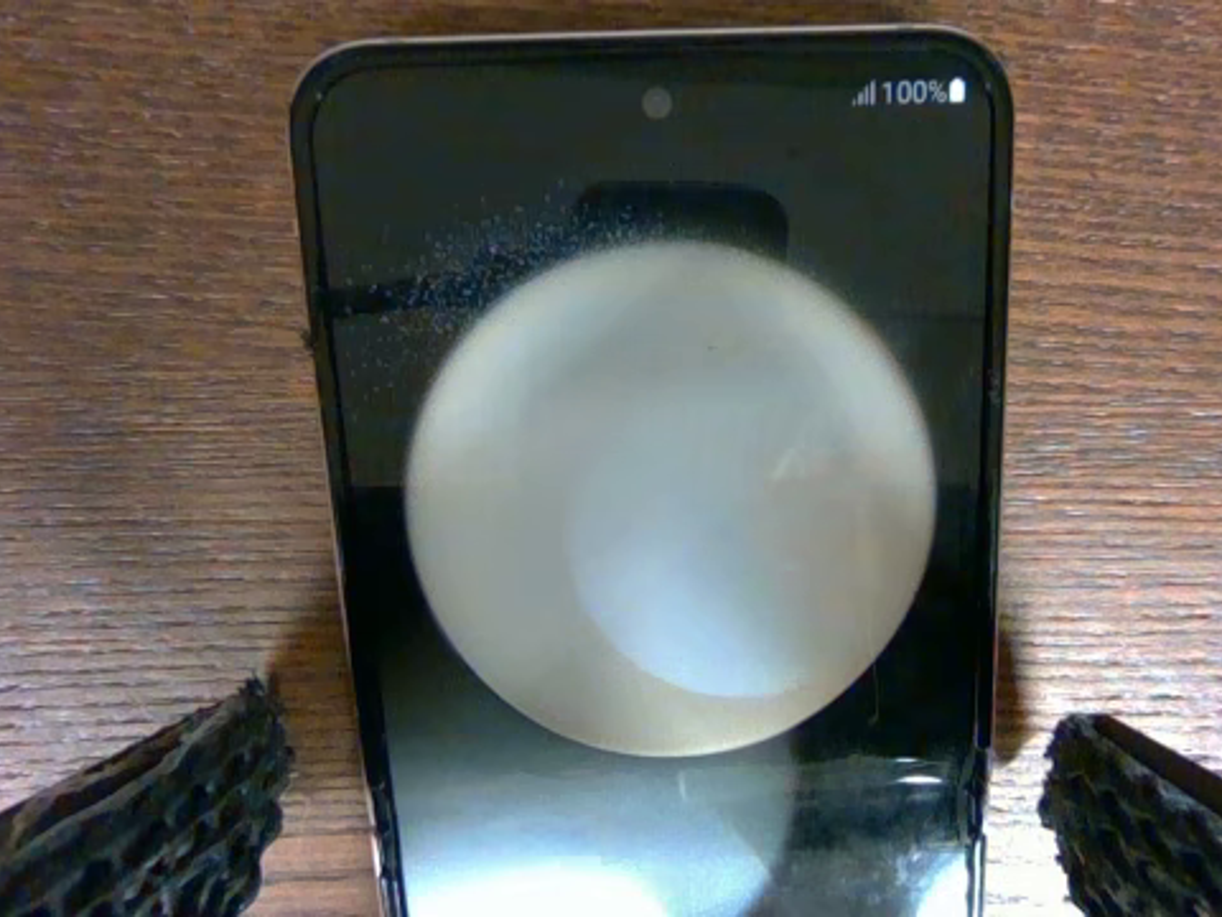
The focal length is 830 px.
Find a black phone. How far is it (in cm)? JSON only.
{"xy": [660, 510], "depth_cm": 8.9}
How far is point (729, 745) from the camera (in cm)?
9.4
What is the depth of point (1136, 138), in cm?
9.3
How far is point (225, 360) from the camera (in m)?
0.09
